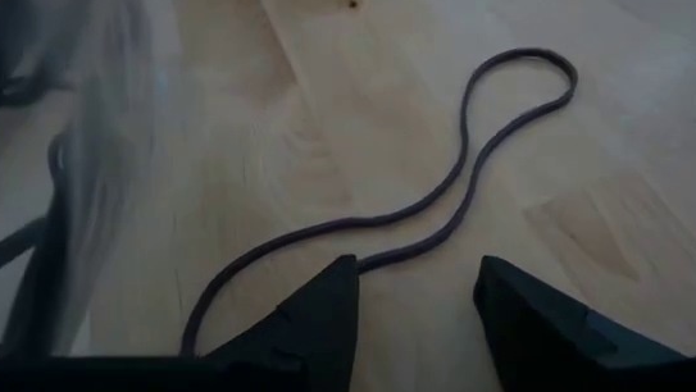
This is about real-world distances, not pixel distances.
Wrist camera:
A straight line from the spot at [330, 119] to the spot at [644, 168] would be 9 centimeters long.
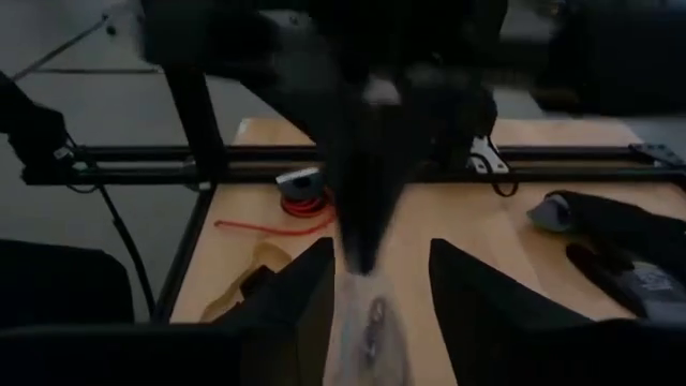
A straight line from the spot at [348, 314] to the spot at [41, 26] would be 425 centimeters long.
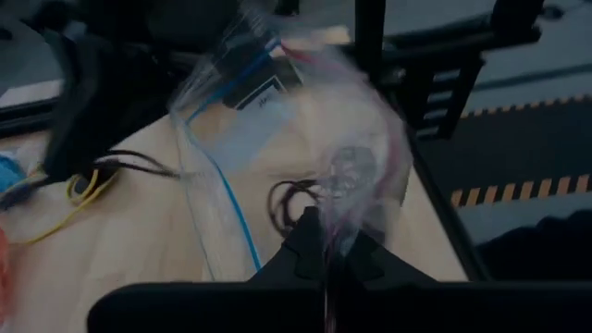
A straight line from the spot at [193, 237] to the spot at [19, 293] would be 19 centimeters long.
